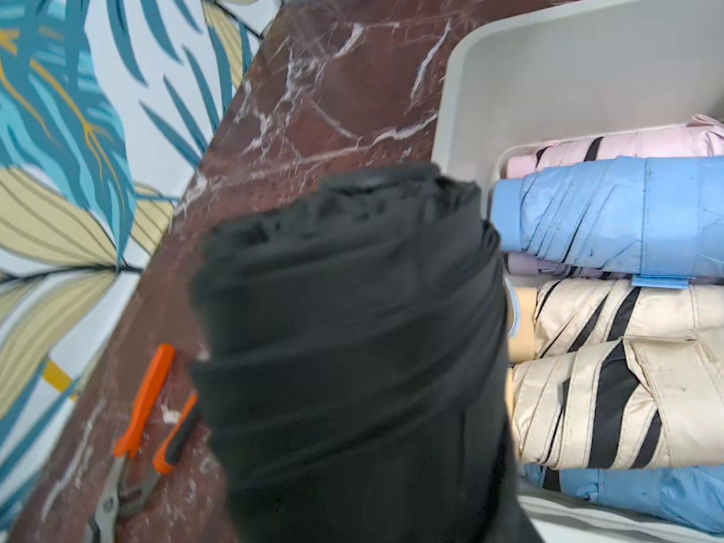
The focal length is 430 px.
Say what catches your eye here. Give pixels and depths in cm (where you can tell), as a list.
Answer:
- packed umbrellas (640, 213): 25.4 cm
- black umbrella (349, 337)

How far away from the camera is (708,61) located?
0.854ft

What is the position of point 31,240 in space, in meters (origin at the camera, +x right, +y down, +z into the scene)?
(-0.375, -0.034, 0.514)

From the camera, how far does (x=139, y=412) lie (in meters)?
0.46

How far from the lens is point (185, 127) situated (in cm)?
66.3

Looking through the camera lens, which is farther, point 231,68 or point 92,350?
point 231,68

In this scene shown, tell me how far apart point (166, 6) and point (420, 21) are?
366mm

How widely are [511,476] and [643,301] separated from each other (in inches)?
9.72

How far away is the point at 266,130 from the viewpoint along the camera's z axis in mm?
612

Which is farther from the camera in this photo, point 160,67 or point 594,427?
point 160,67

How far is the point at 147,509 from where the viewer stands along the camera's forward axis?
0.42 m

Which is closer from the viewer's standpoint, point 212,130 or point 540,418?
point 540,418

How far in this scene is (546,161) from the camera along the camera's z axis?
1.063ft

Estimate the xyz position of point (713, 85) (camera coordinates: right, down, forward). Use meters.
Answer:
(0.242, -0.120, 0.273)

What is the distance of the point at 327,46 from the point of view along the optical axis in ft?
2.10

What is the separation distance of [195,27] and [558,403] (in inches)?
27.64

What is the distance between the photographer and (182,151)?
2.168ft

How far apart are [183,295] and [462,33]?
46.0cm
